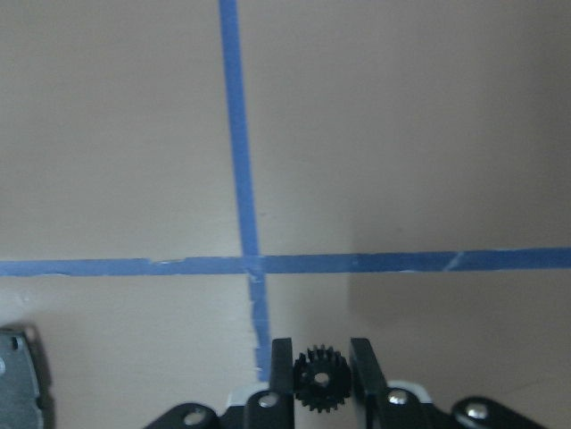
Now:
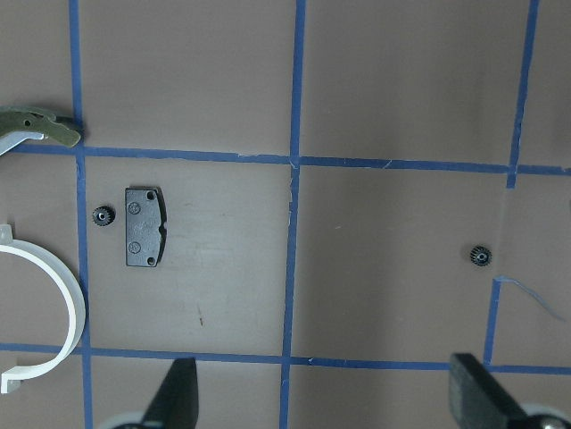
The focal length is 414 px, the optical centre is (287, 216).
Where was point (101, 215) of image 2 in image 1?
out of view
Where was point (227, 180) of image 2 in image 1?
[135, 310]
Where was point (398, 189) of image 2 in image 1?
[485, 317]
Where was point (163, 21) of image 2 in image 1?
[13, 44]
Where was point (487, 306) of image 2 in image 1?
out of view
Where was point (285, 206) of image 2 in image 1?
[245, 356]
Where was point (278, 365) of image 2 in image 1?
out of view
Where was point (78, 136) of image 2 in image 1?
out of view
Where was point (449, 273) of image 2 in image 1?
out of view
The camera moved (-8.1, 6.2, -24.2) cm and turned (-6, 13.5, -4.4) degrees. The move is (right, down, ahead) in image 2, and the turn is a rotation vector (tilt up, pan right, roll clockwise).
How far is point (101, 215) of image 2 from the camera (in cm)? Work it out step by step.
Same point in image 1: out of view, so can't triangulate
Depth by eye ≈ 46.4 cm
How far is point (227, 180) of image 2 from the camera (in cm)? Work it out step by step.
Same point in image 1: (135, 310)
Lens distortion: small
With the camera's turn undone = (135, 310) rotated by (6, -13.5, 4.4) degrees = (9, 257)
Disparity in x = 9 - 227 = -218 px
Pixels from centre = 9 - 287 = -278 px
Depth = (focal length × move right - pixels from centre × move ahead) / disparity = (414 × (-8.1) - (-278) × (-24.2)) / (-218) = (-3353.4 - 6727.6) / (-218) = -10081 / (-218) = 46.2 cm
